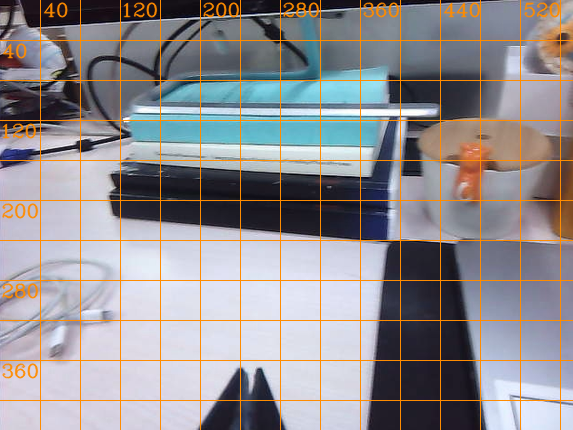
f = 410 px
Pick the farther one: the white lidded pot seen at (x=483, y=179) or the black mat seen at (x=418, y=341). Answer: white lidded pot
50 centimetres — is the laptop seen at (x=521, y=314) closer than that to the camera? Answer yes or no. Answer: yes
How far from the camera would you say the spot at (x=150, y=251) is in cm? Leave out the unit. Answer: 38.5
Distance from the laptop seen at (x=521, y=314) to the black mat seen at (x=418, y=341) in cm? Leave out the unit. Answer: 6.7
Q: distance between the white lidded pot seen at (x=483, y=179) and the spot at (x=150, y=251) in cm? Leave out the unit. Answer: 29.3
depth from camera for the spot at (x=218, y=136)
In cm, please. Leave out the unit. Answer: 40.6
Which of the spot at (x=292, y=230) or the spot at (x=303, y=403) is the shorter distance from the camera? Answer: spot at (x=303, y=403)
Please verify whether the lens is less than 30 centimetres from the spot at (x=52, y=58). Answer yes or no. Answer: no
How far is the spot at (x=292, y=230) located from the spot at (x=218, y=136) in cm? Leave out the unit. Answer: 11.8
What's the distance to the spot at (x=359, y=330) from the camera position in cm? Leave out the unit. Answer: 28.6
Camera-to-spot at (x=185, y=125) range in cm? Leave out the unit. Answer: 41.0
